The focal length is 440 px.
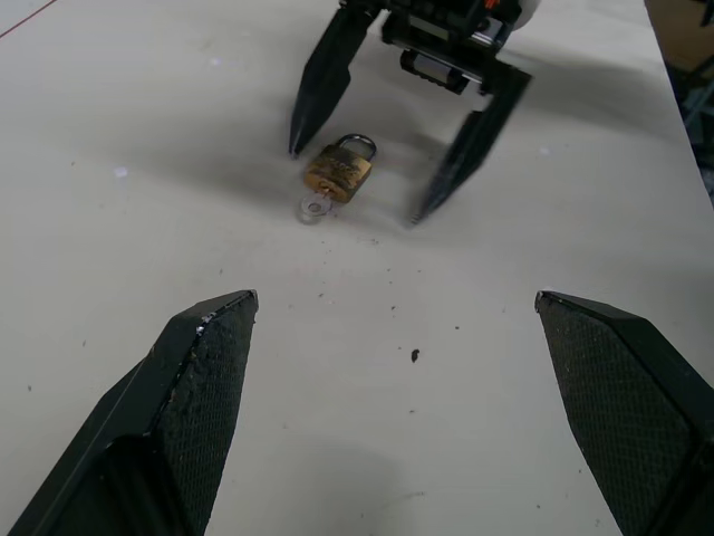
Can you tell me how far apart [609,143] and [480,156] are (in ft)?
0.373

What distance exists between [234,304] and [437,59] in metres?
0.158

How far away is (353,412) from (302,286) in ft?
0.162

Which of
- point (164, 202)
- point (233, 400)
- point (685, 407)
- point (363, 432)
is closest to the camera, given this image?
point (685, 407)

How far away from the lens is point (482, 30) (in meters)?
0.179

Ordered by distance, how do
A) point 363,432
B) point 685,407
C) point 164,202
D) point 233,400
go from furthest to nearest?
1. point 164,202
2. point 363,432
3. point 233,400
4. point 685,407

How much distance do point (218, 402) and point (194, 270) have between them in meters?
0.090

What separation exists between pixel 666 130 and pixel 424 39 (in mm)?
178

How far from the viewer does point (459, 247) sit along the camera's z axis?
183 millimetres

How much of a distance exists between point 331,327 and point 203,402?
83 mm

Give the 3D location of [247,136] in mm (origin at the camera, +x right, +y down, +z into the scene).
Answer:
(-50, -61, 200)

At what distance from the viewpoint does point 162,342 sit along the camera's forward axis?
7.1cm

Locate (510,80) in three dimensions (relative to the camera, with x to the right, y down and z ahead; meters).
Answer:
(0.064, -0.079, 0.182)

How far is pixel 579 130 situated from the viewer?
0.803ft

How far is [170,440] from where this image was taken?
61 millimetres

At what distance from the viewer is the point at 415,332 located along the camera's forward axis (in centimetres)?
15.7

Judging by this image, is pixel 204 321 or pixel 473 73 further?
pixel 473 73

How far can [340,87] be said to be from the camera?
0.678 ft

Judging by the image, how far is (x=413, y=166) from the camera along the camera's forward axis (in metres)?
0.205

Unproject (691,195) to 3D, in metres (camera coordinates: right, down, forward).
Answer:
(0.178, -0.040, 0.231)

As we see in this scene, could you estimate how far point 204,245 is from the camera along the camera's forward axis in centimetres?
16.4

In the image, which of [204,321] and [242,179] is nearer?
[204,321]
